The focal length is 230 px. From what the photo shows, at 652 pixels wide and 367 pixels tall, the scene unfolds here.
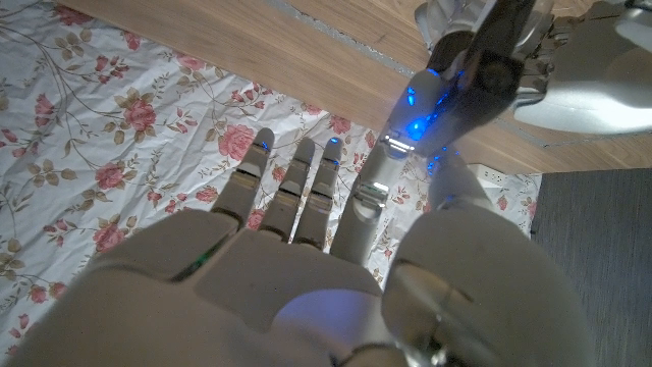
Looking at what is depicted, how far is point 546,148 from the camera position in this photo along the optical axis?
1.746ft

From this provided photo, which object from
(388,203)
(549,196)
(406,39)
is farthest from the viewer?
(549,196)

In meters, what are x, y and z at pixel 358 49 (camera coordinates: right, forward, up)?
(0.044, 0.361, 0.207)

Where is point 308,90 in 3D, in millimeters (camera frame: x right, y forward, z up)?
(-50, 521, 213)

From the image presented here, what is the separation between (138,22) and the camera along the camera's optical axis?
420mm

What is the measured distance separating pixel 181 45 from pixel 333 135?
0.37 metres

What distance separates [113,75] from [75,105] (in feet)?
0.27

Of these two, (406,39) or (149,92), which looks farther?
(149,92)

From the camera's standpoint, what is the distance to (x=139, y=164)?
469 mm

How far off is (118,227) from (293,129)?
0.41 m

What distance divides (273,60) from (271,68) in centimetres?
3.2

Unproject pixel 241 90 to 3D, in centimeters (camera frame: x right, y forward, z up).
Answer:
(-20.7, 53.7, 22.0)

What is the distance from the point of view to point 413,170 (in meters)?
0.68

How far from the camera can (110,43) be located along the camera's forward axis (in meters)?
0.45

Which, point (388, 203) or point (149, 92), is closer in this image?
point (149, 92)

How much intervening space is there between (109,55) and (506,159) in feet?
3.21

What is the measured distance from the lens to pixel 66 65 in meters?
0.43

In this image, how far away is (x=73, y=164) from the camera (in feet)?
1.43

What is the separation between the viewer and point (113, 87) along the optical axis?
1.494 feet

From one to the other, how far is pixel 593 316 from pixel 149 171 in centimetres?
200.7

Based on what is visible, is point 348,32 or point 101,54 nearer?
point 348,32

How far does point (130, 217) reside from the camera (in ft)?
1.52

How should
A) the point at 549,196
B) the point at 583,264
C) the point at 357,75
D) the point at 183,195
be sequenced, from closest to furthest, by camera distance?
the point at 357,75
the point at 183,195
the point at 583,264
the point at 549,196
